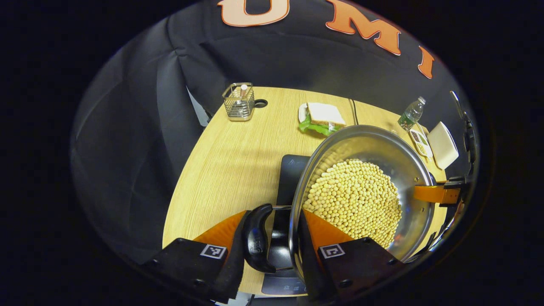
Along the camera's viewing axis, pixel (202, 239) is seventy-five millimetres out.
Pixel (380, 118) and pixel (284, 98) are four hundred twenty-seven millimetres apart.
Out of pixel (183, 135) and pixel (380, 118), closest to the camera is pixel (380, 118).
The image puts pixel (262, 68) at a depth of four hundred eighty-four millimetres.
Pixel (183, 135) and pixel (262, 68) are five hundred sixty-six millimetres apart.
The distance from the camera to pixel (242, 162) is three hundred twenty-four millimetres.
Pixel (319, 188) lies at roughly one hundred eighty-two millimetres from the camera.
